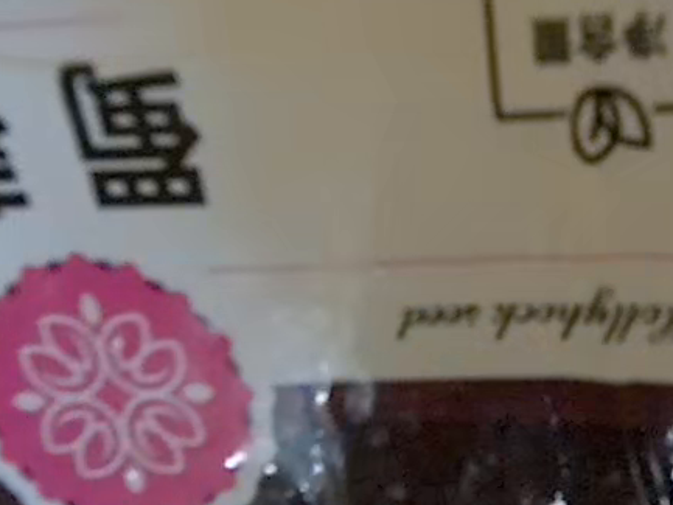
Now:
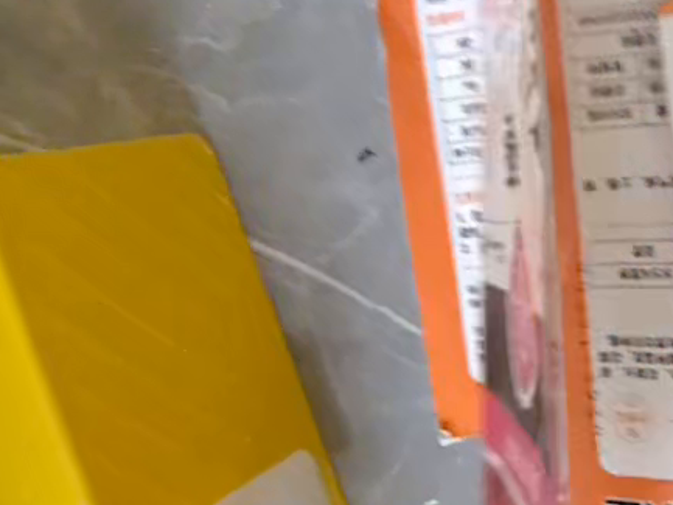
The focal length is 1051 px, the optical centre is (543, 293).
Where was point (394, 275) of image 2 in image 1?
out of view
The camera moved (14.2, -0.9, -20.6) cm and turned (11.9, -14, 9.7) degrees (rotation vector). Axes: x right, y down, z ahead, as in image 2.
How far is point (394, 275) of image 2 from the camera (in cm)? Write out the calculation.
Same point in image 1: out of view, so can't triangulate
Depth by eye ≈ 24.4 cm
